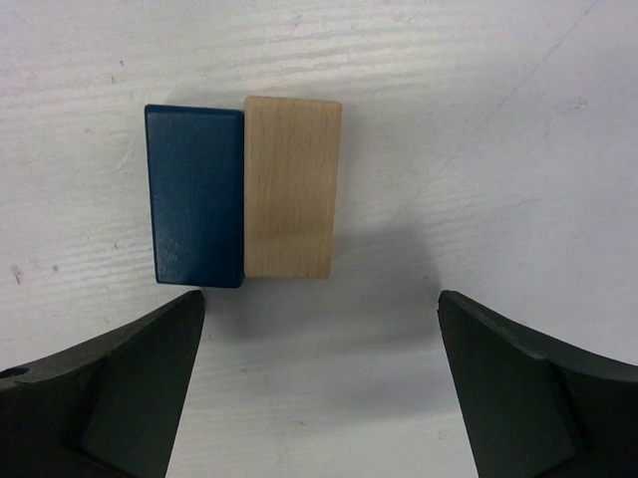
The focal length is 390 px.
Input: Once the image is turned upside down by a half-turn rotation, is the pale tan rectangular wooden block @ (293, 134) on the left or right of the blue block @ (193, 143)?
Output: left
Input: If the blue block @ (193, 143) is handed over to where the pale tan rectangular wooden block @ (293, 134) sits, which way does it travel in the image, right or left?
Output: right
